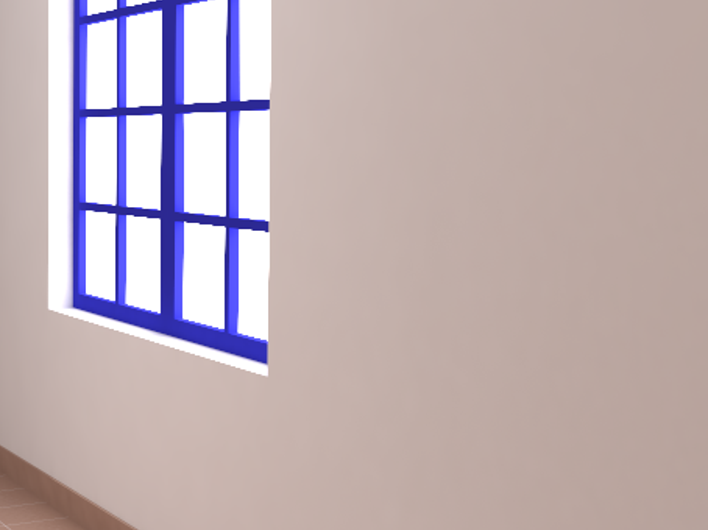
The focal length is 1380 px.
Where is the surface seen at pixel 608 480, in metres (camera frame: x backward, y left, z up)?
(-2.51, -0.46, -0.39)

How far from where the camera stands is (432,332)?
2967 mm

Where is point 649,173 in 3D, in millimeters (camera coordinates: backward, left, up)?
(-2386, -511, 158)

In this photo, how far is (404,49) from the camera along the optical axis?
302 cm

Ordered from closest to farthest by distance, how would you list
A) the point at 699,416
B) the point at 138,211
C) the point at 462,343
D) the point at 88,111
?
1. the point at 699,416
2. the point at 462,343
3. the point at 138,211
4. the point at 88,111

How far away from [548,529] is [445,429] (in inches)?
14.4

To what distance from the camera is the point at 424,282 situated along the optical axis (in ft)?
9.79

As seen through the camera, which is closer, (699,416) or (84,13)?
(699,416)

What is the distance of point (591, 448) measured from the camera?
8.35 ft

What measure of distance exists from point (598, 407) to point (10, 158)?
137 inches

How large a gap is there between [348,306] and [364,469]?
1.25 feet

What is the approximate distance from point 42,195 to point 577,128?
299 centimetres

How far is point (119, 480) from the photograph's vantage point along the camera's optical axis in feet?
14.9

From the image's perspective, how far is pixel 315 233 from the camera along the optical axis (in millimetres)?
3381

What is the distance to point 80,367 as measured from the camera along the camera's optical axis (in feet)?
15.8

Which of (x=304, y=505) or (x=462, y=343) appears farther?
(x=304, y=505)

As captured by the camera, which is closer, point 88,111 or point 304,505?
point 304,505

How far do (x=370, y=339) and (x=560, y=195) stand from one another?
75cm

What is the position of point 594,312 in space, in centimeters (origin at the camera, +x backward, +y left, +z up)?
(-252, -44, -9)

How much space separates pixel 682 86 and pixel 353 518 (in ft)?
4.68

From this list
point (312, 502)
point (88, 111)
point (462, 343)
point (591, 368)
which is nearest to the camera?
point (591, 368)

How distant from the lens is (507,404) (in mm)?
2753

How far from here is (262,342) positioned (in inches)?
152
